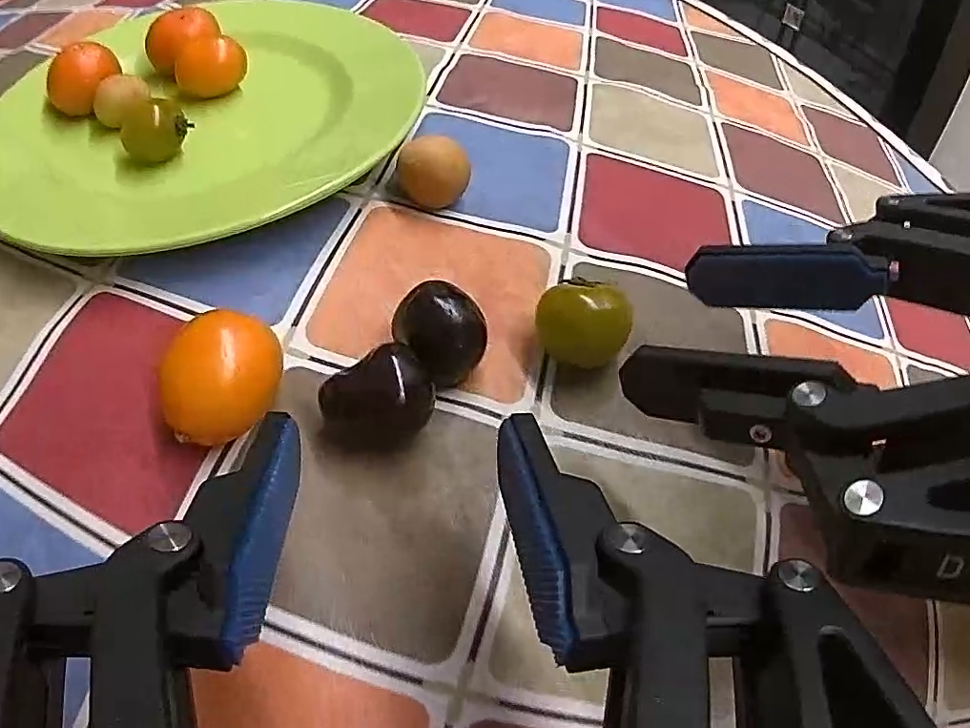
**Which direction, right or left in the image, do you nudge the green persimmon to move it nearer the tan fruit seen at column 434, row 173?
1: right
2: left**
2

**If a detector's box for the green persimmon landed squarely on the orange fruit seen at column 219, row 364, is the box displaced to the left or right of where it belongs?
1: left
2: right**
1

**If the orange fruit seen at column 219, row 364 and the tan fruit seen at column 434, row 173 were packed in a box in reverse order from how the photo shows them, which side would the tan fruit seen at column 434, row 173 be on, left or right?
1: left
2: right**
1

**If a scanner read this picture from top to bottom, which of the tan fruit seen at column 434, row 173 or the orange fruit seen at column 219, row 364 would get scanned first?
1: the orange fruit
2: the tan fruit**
2

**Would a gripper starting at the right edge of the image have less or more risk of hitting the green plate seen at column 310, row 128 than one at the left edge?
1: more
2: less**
2

